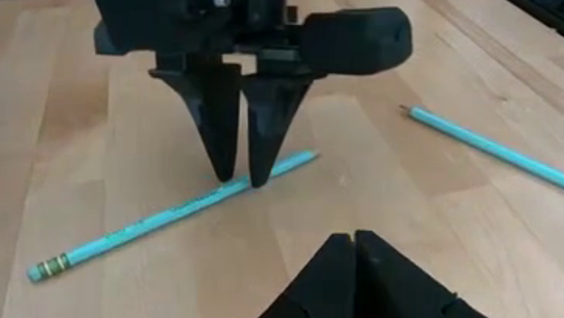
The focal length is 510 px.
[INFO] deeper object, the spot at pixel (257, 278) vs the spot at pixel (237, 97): spot at pixel (237, 97)
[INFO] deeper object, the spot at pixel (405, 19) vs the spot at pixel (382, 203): spot at pixel (382, 203)
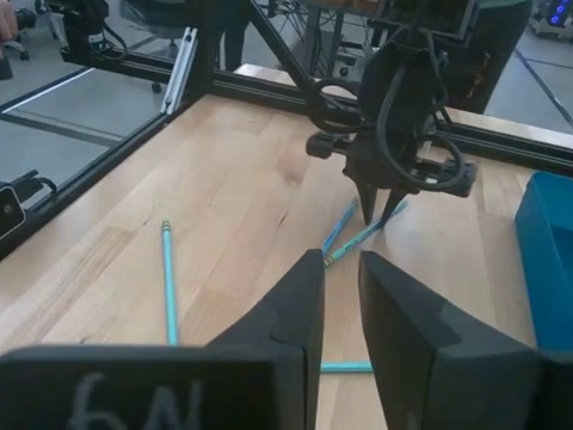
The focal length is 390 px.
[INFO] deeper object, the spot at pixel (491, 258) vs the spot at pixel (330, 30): spot at pixel (330, 30)
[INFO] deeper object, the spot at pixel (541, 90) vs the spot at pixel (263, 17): spot at pixel (541, 90)
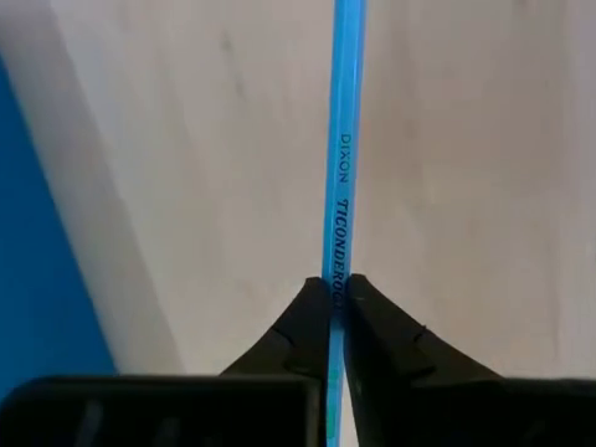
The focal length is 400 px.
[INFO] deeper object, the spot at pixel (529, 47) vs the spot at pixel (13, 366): spot at pixel (13, 366)
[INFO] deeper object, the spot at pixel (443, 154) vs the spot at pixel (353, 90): spot at pixel (443, 154)
